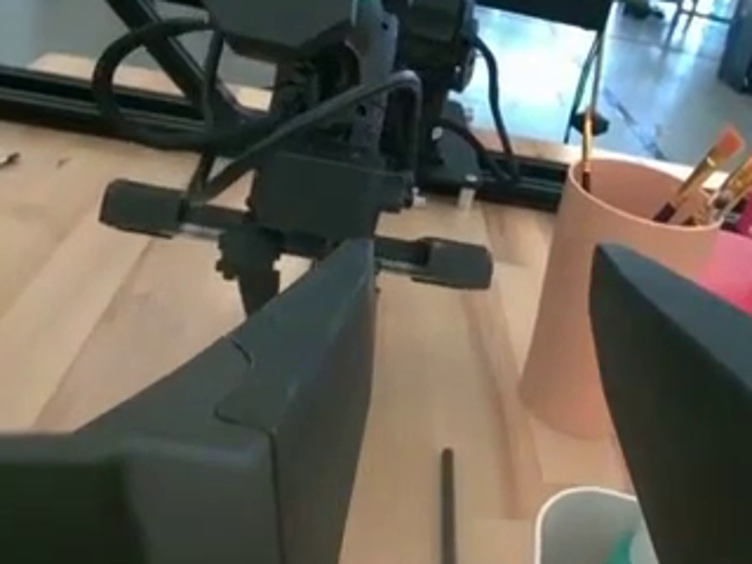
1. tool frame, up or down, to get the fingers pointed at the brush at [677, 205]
Down
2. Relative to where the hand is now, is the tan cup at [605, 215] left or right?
Right
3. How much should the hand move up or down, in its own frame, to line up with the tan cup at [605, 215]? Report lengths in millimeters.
Down: 82 millimeters
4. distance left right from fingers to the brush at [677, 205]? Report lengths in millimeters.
Right: 107 millimeters
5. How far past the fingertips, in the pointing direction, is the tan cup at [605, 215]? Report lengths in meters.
0.221 meters
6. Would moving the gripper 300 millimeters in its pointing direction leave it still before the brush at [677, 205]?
No
